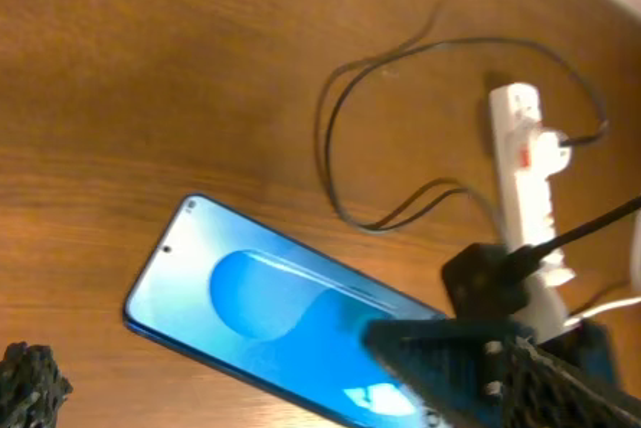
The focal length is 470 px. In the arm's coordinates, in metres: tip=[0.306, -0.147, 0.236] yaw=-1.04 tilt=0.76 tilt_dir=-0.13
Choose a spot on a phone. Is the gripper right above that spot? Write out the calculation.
Phone: at (241, 299)
Going straight down, the gripper lands at: (143, 314)
Error right in the picture ≈ 0.042 m
Error up in the picture ≈ 0.006 m
Picture right, in the arm's axes = (cos(yaw), sin(yaw)) = (cos(-1.04), sin(-1.04)) = (0.506, -0.862)
Picture up, in the arm's axes = (-sin(yaw), cos(yaw)) = (0.862, 0.506)
Move = error right × picture right + error up × picture up = 0.042 × (0.506, -0.862) + 0.006 × (0.862, 0.506) = (0.026, -0.033) m
New position = tip + move = (0.306, -0.147) + (0.026, -0.033) = (0.332, -0.180) m
Distance to move = √(0.026² + (-0.033)²) = 0.042 m
Lined up (within 0.02 m)? 0.042 ≥ 0.02, so no
